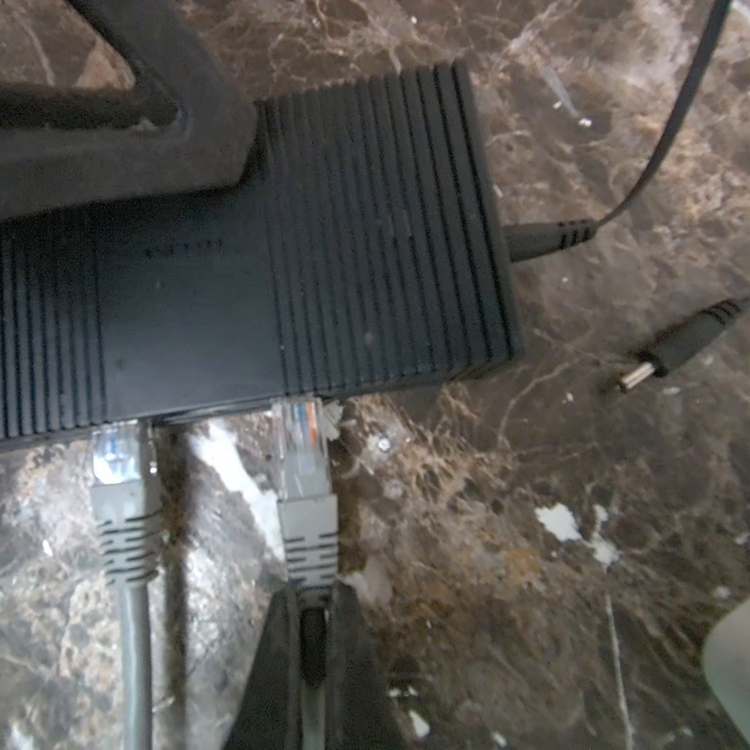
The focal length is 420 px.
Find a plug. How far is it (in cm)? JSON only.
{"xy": [687, 337], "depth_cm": 10.5}
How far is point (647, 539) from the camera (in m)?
0.105
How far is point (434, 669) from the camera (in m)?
0.103
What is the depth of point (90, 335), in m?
0.092
